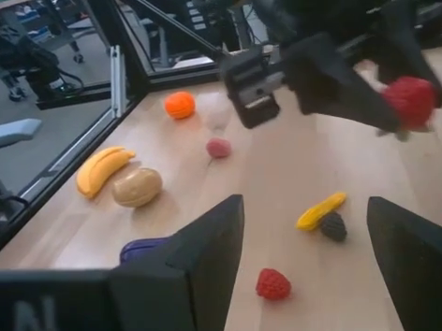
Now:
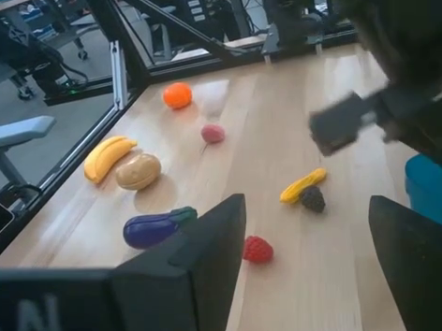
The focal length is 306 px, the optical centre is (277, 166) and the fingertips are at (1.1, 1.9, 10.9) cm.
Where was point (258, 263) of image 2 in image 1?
[275, 300]
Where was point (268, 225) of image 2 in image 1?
[284, 256]
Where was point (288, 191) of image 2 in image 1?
[306, 217]
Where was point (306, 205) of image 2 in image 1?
[326, 233]
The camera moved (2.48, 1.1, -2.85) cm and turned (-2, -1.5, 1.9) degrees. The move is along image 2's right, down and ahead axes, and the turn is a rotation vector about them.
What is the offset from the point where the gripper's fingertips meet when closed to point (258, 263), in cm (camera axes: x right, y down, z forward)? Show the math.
In image 1: (275, 300)
Lens distortion: small
With the camera's turn undone = (275, 300) rotated by (2, 1.5, -1.9) degrees = (287, 287)
Shift in x = 287 - 258 = 29 px
Pixels from centre = 287 - 277 = 10 px
Depth = (focal length · move right - pixels from centre · move ahead) / shift = (306 · 2.48 - 10 · (-2.85)) / 29 = (758.88 - (-28.5)) / 29 = 787.38 / 29 = 27.2 cm
Right of the camera = (x - centre x) · depth / focal length = (258 - 277) · 27.2 / 306 = -1.7 cm
Down from the camera = (y - centre y) · depth / focal length = (263 - 166) · 27.2 / 306 = 8.6 cm
Offset = (right, down, depth) - fingertips = (-1.7, 8.6, 27.2) - (1.1, 1.9, 10.9) = (-2.8, 6.7, 16.3) cm
Between the fingers? no
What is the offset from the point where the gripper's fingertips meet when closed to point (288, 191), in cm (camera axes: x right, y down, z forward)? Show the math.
In image 1: (306, 217)
Lens distortion: small
With the camera's turn undone = (306, 217) rotated by (2, 1.5, -1.9) degrees = (315, 205)
Shift in x = 315 - 288 = 27 px
Pixels from centre = 315 - 277 = 38 px
Depth = (focal length · move right - pixels from centre · move ahead) / shift = (306 · 2.48 - 38 · (-2.85)) / 27 = (758.88 - (-108.3)) / 27 = 867.18 / 27 = 32.1 cm
Right of the camera = (x - centre x) · depth / focal length = (288 - 277) · 32.1 / 306 = 1.2 cm
Down from the camera = (y - centre y) · depth / focal length = (191 - 166) · 32.1 / 306 = 2.6 cm
Offset = (right, down, depth) - fingertips = (1.2, 2.6, 32.1) - (1.1, 1.9, 10.9) = (0.1, 0.7, 21.2) cm
Between the fingers? no
